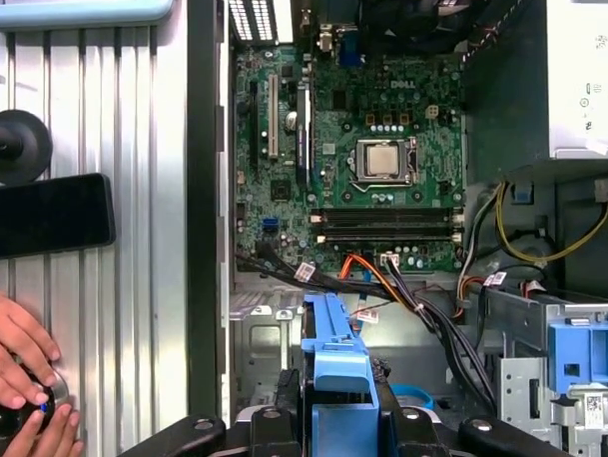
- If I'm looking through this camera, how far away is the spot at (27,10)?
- Depth: 16.3 inches.
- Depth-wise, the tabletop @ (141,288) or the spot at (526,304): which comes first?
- The spot at (526,304) is closer.
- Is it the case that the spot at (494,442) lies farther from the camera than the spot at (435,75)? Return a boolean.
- false
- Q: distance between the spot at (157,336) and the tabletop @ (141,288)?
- I'd say 2.2 inches.
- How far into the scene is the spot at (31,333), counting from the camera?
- Its depth is about 16.5 inches.
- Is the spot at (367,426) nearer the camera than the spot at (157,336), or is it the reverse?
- the spot at (367,426)
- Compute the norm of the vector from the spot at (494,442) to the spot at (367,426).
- Around 1.5 inches.
